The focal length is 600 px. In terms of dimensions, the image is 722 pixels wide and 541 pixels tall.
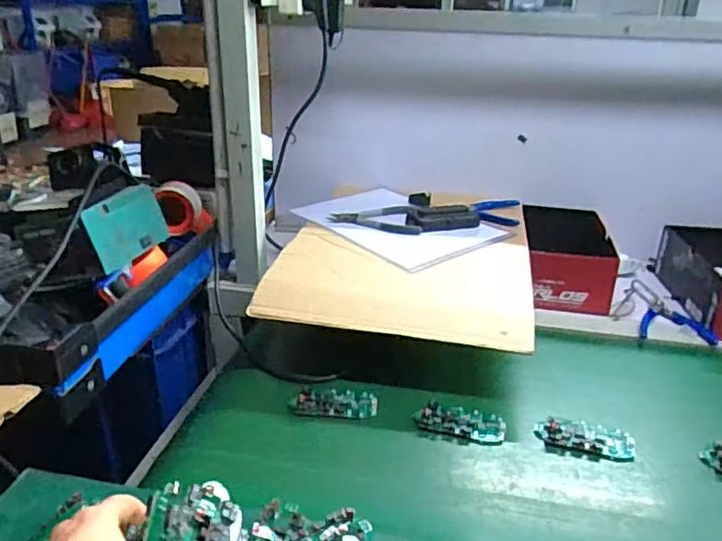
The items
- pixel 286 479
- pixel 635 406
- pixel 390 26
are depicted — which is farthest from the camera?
pixel 390 26

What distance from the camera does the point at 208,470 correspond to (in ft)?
1.943

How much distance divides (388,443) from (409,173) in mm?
631

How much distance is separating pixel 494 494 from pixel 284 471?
8.07 inches

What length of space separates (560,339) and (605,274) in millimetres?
118

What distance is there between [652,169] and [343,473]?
0.708 meters

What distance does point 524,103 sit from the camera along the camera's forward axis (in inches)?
38.80

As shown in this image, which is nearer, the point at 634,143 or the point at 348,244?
the point at 348,244

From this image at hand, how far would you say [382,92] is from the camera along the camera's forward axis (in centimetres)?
108.8

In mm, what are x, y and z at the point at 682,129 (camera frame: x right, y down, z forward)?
(501, -220, 933)

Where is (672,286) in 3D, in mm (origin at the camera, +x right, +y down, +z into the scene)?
(488, 25, 939)

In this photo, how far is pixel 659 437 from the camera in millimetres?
655

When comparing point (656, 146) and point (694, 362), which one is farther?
point (656, 146)

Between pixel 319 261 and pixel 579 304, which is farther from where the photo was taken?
pixel 579 304

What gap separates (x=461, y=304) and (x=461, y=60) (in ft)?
1.616

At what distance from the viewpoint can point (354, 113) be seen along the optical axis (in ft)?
3.664

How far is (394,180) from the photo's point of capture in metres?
1.145

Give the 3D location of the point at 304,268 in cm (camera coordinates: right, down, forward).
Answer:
(-7.2, -0.3, 76.5)

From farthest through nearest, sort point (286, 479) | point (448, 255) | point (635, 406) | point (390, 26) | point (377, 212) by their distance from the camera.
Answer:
point (390, 26) → point (377, 212) → point (448, 255) → point (635, 406) → point (286, 479)

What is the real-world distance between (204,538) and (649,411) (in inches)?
20.68

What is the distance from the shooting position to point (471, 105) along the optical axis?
103.2cm

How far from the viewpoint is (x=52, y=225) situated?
73.1 centimetres

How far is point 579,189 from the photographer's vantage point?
1006mm
